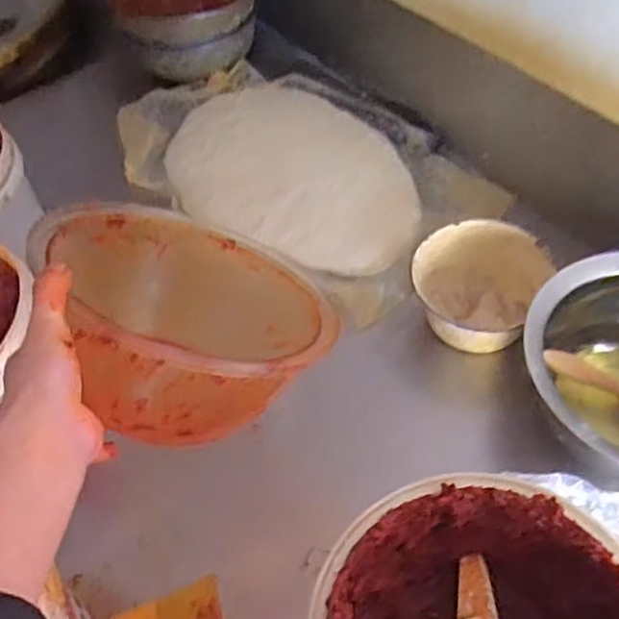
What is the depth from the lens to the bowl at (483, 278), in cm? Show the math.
Edges: (411, 271), (556, 271)
True size across the view: about 17.6 cm
Size in pixels = 556 - 411 = 145 px
Focal length: about 660 px
Distance = focal length * true size / size in pixels = 660 * 17.6 / 145 = 80.1 cm
